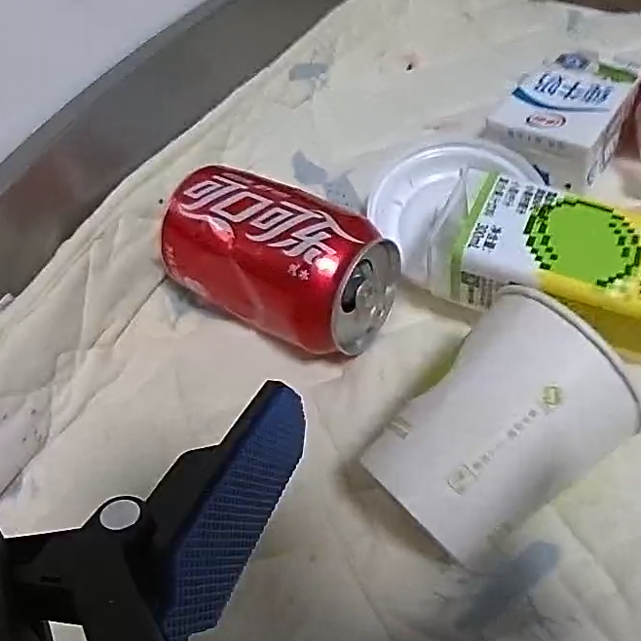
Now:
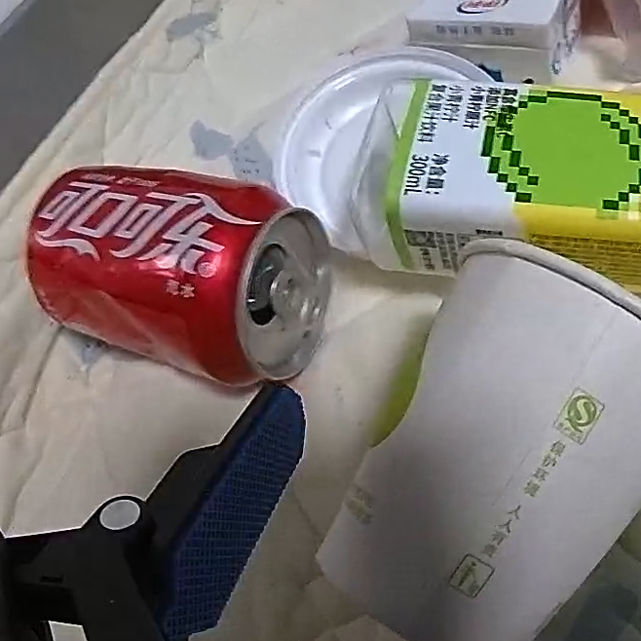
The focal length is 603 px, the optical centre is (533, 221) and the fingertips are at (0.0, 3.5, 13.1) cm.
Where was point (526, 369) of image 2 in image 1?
[523, 365]
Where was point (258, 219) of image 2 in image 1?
[362, 240]
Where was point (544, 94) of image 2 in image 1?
[574, 200]
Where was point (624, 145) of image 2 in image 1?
[620, 246]
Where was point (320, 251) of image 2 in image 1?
[392, 274]
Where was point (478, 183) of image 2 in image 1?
[517, 251]
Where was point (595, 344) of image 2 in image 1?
[570, 361]
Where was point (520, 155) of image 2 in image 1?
[549, 238]
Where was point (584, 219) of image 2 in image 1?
[581, 289]
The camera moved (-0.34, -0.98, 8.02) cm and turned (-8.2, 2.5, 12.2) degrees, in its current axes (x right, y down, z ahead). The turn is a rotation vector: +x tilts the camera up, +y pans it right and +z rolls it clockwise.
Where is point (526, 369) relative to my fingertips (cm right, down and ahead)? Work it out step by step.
Same point in image 1: (523, 365)
Lens distortion: small
With the camera's turn undone = (523, 365) rotated by (8.2, -2.5, -12.2) degrees = (518, 279)
Parallax in y = 279 - 369 = -90 px
Pixels from centre = 279 - 221 = 58 px
Depth = (focal length * move down - pixels from centre * move ahead) / parallax = (603 * (-0.98) - 58 * 8.02) / (-90) = (-590.94 - 465.16) / (-90) = -1056.1 / (-90) = 11.7 cm
Right of the camera = (x - centre x) * depth / focal length = (526 - 533) * 11.7 / 603 = -0.1 cm
Down from the camera = (y - centre y) * depth / focal length = (369 - 221) * 11.7 / 603 = 2.9 cm
Offset = (right, down, depth) - fingertips = (-0.1, 2.9, 11.7) - (0.0, 3.5, 13.1) = (-0.1, -0.6, -1.4) cm
Between the fingers? yes
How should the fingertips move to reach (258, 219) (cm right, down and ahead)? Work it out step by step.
Same point in image 1: (362, 240)
Lens distortion: too large to triangulate
Depth by eye: about 16.1 cm
Right of the camera: about -7.9 cm
Down from the camera: about 0.0 cm
Offset = (right, down, depth) - fingertips = (-7.9, 0.0, 16.1) - (0.0, 3.5, 13.1) = (-7.9, -3.5, 3.0) cm
Between the fingers? no
